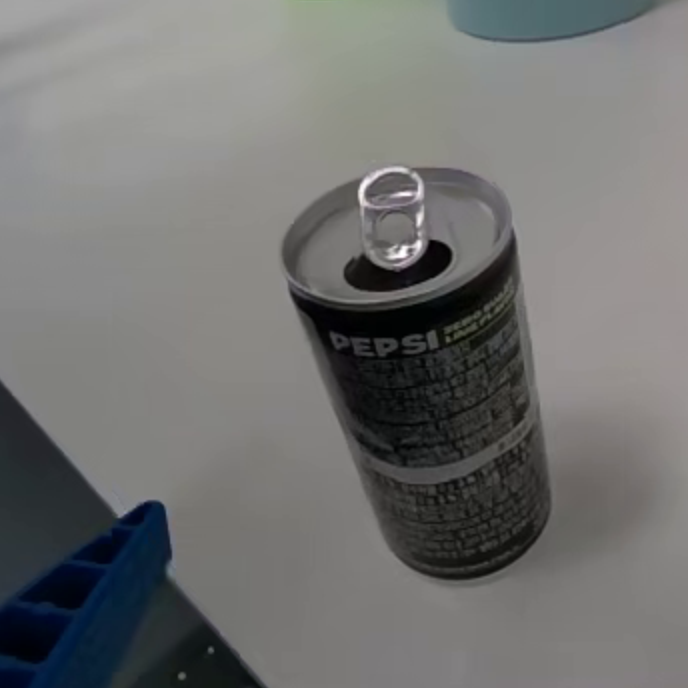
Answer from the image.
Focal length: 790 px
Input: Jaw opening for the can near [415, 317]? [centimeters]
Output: The can near [415, 317]: about 4.8 centimeters.
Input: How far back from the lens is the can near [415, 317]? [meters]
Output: Its depth is about 0.158 meters.
